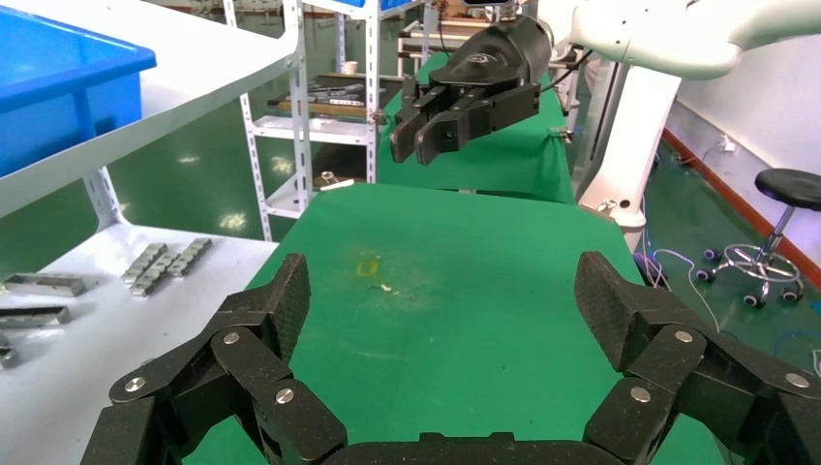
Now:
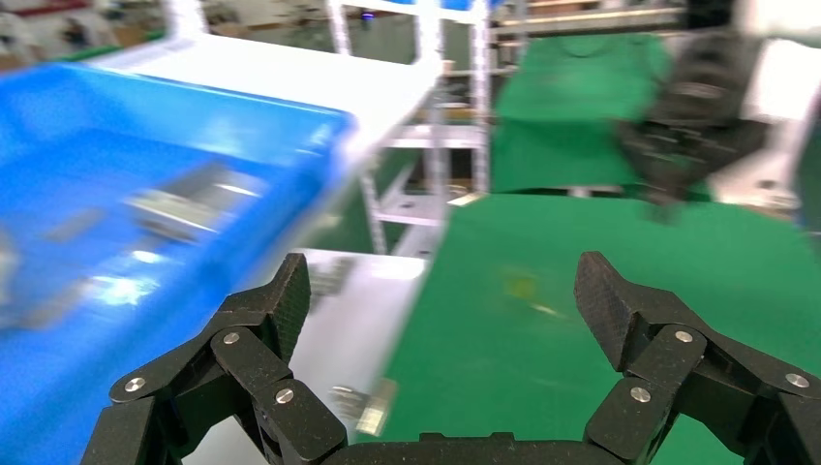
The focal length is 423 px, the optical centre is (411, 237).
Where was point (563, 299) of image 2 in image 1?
[406, 280]
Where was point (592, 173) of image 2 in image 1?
[477, 179]
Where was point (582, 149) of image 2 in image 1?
[462, 153]
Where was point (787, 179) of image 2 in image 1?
[638, 198]
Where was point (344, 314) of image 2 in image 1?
[191, 296]
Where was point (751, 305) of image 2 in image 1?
[569, 287]
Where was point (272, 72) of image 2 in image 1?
[109, 21]
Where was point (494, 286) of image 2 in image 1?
[342, 265]
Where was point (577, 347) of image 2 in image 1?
[409, 322]
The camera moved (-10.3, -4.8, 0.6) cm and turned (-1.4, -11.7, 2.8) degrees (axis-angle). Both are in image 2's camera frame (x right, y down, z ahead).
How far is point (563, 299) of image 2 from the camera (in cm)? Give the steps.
Match in image 1: (406, 280)
Lens distortion: small
Without the rotation = (406, 280) rotated by (1.4, 11.7, -2.8) degrees = (495, 268)
Disparity in x = 495 − 563 = -68 px
Pixels from centre = 495 − 411 = 84 px
Depth = (focal length × move right − pixels from centre × move ahead) / disparity = (423 × (-10.3) − 84 × 0.6) / (-68) = (-4356.9 − 50.4) / (-68) = -4407.3 / (-68) = 64.8 cm
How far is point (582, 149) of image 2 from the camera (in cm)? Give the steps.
Match in image 1: (462, 153)
Lens distortion: small
Without the rotation = (462, 153) rotated by (1.4, 11.7, -2.8) degrees = (549, 133)
Disparity in x = 549 − 582 = -33 px
Pixels from centre = 549 − 411 = 138 px
Depth = (focal length × move right − pixels from centre × move ahead) / disparity = (423 × (-10.3) − 138 × 0.6) / (-33) = (-4356.9 − 82.8) / (-33) = -4439.7 / (-33) = 134.5 cm
